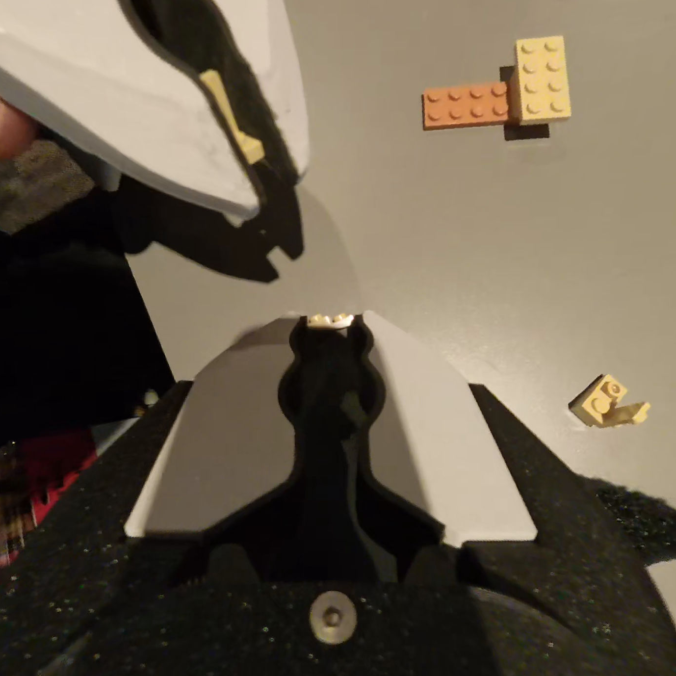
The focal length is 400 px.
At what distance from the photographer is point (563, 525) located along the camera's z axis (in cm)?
6.5

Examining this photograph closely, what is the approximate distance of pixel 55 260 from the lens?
8.48 inches

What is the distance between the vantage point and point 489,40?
163 mm

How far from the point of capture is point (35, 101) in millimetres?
71

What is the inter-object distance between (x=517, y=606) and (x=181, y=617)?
0.043 metres

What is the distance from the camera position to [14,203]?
1.102m

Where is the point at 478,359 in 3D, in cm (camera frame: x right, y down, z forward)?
(5.0, 0.8, 14.2)

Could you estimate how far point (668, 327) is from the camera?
137mm

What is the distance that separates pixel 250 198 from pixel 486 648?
0.084 m

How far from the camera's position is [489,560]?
60 millimetres

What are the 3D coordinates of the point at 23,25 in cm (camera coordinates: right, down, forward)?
(-5.1, -5.1, 6.5)

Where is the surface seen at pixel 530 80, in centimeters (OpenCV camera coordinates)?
(6.8, -9.1, 14.3)

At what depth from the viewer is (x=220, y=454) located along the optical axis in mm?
75

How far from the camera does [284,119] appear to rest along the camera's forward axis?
8.4 cm
